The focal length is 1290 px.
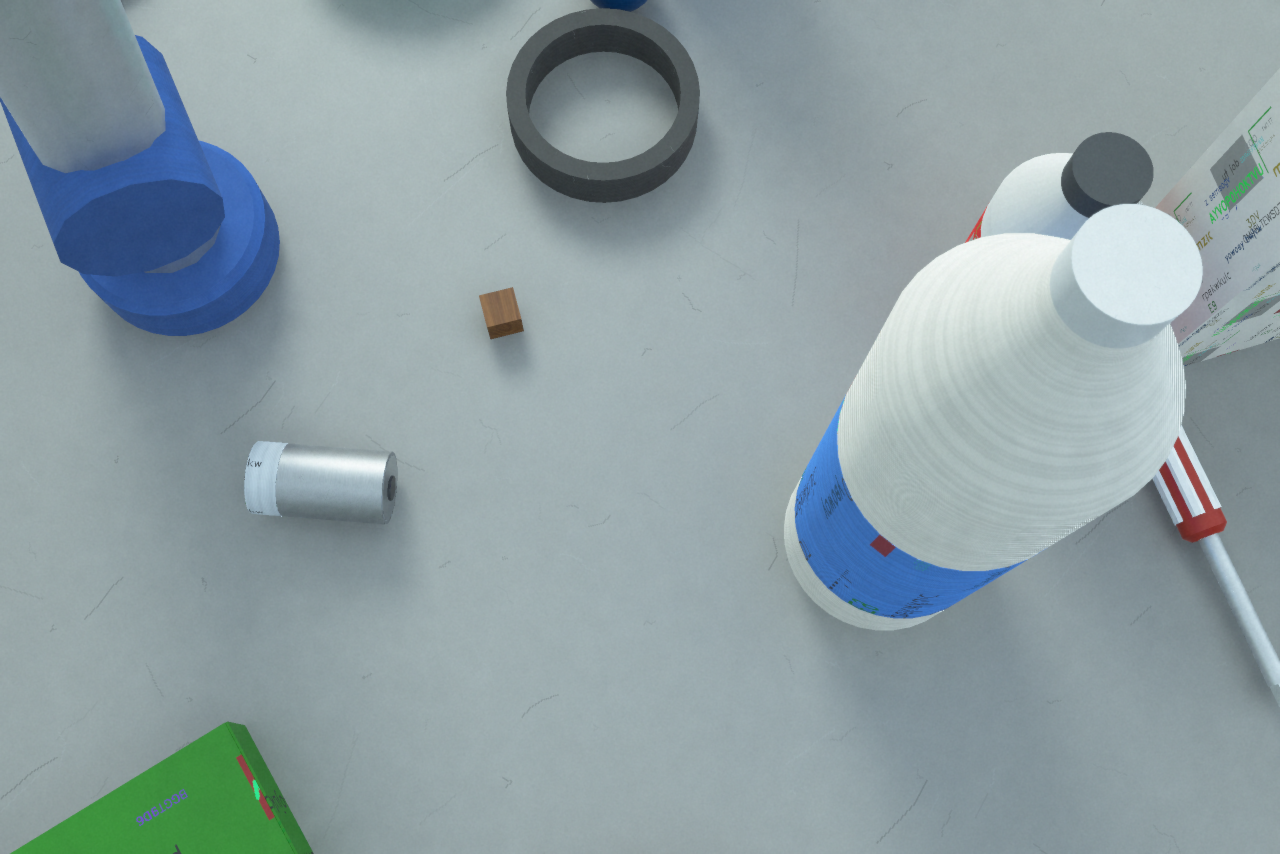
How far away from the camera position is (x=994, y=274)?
34.1 cm

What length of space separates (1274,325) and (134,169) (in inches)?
19.57

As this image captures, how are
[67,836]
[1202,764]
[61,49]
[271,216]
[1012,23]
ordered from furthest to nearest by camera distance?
[1012,23]
[271,216]
[1202,764]
[67,836]
[61,49]

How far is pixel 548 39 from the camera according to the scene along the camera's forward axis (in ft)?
2.092

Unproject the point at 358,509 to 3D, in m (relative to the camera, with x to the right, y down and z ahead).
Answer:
(-0.124, 0.036, 0.567)

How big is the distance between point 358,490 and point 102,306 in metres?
0.170

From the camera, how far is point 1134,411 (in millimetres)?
333

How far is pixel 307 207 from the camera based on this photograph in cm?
63.7

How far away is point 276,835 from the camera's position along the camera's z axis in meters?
0.528

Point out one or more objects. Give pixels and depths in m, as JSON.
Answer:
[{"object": "battery", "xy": [321, 482], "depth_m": 0.564}]

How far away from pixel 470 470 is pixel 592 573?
0.246 ft

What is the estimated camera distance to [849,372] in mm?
616

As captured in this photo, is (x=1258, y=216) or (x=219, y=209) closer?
(x=1258, y=216)

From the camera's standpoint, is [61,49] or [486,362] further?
[486,362]

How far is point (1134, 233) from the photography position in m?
0.298

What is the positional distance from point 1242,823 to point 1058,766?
0.082m

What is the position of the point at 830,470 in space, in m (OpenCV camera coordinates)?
(0.068, 0.016, 0.460)

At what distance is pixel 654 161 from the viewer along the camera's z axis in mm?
620
